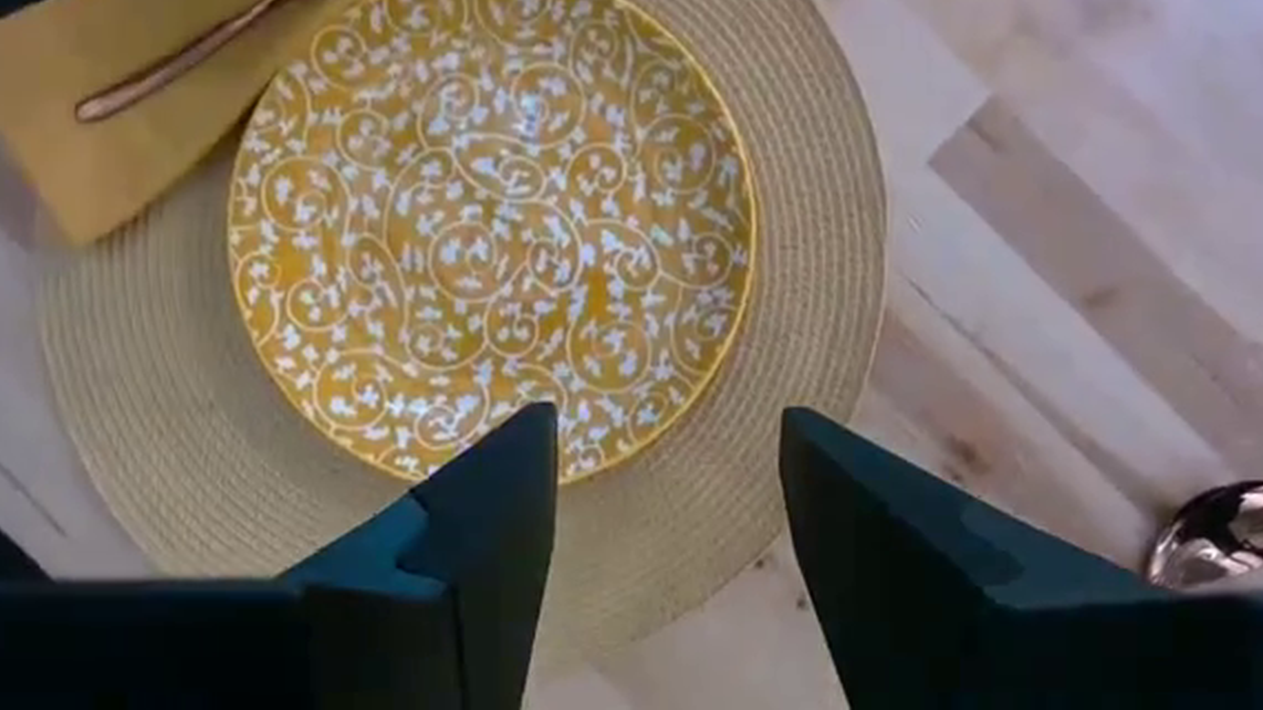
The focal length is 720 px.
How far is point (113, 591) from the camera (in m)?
0.03
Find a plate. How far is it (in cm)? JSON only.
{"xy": [496, 224], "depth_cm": 31.6}
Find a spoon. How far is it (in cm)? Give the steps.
Location: (1226, 534)
Opposite edges: (1212, 487), (1236, 575)
Span in pixels = √((1236 − 1212)² + (575 − 487)²) = 91 px
True span ≈ 4.0 cm
Distance = focal length × true span / span in pixels = 720 × 4.0 / 91 = 31.6 cm
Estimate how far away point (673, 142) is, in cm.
31.4
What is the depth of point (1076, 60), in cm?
31.6
